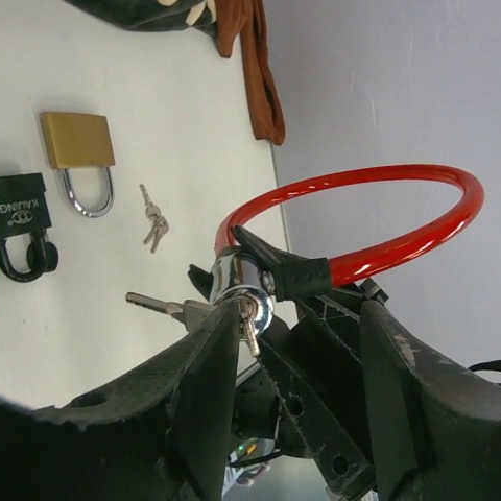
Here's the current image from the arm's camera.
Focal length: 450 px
Input: The key at <161, 232> - right of the hand or not? (yes/no)
Output: no
Input: Lateral offset direction of the black padlock at <4, 198> relative to the TCP: left or right?
Output: Easy: left.
Input: Measured only along the gripper's pointing direction, how far away from the fingertips is the brass padlock at <75, 130>?
Output: 276 mm more.
